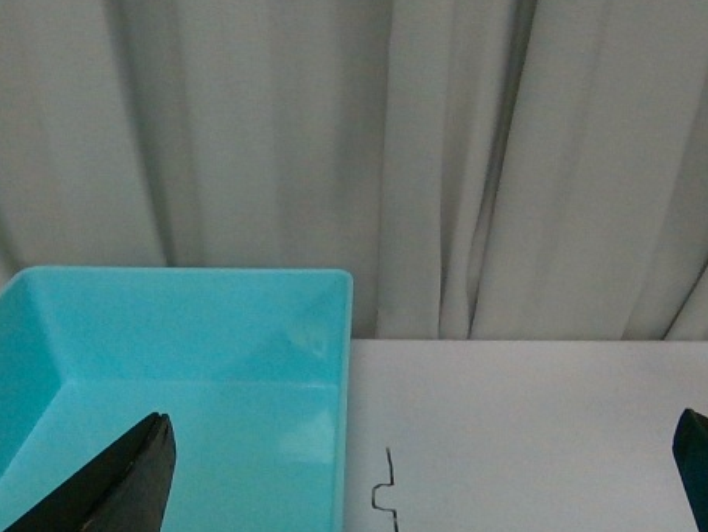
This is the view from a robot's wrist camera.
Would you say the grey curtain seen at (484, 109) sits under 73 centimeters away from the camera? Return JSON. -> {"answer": true}
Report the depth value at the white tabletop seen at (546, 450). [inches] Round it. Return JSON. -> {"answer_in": 17}
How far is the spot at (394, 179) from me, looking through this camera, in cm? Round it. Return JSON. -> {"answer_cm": 45}
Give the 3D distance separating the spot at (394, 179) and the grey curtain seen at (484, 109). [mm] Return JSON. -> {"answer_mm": 79}
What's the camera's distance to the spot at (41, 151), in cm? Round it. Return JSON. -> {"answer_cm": 45}
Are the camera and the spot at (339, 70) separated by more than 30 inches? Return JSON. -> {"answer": false}
